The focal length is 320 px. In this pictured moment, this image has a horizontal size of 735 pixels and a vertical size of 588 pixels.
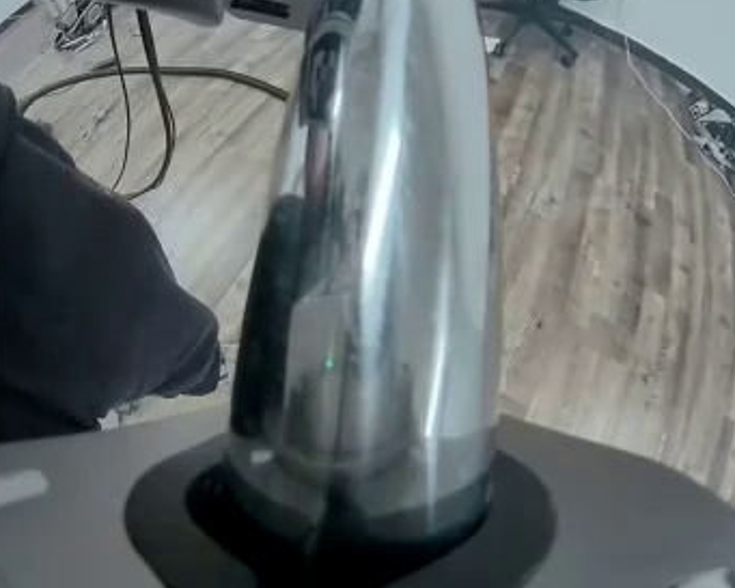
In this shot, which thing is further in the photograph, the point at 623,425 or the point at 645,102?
the point at 645,102

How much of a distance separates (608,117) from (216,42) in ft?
6.27

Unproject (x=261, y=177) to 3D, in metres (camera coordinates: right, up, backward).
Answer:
(-0.360, 0.389, -1.028)

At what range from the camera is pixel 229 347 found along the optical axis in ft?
2.92

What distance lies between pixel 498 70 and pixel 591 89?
475mm

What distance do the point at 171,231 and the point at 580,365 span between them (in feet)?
4.41

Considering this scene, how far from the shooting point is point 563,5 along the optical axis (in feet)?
4.12

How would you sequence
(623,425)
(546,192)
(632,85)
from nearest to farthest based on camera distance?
(623,425) → (546,192) → (632,85)

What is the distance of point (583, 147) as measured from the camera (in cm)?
108.3

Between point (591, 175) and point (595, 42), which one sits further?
point (595, 42)

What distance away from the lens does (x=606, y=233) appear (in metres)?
0.99

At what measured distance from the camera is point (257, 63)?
3.867ft

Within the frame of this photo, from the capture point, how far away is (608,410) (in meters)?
0.85

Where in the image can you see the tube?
(384,188)

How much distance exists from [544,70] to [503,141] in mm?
580

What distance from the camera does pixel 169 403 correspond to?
0.85m

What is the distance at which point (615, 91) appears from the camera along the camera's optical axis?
1.18m

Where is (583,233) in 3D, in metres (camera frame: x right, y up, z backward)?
(0.730, 0.180, -0.989)
